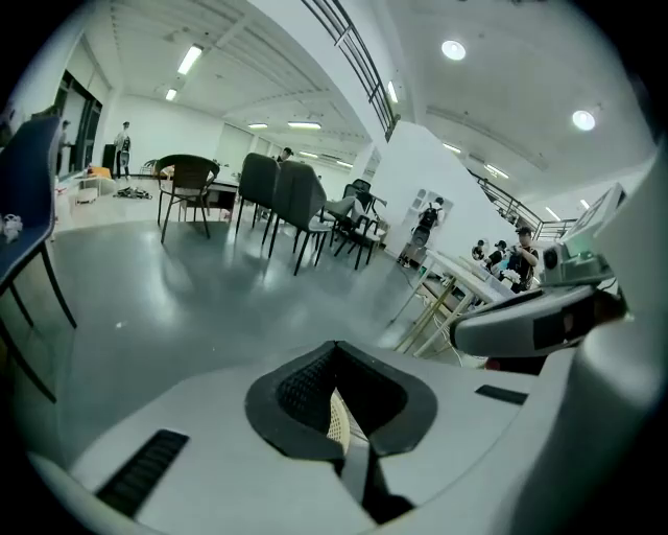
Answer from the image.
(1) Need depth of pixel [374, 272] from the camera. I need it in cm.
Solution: It's 227 centimetres away.
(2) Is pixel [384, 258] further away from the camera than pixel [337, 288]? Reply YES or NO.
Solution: YES
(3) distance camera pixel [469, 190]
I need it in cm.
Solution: 312 centimetres or so.
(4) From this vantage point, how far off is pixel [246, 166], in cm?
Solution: Depth: 118 centimetres.
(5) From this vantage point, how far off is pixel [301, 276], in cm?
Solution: It's 138 centimetres away.
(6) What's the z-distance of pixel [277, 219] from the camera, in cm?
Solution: Its depth is about 130 centimetres.
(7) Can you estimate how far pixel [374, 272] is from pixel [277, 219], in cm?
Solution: About 154 centimetres, straight-line.
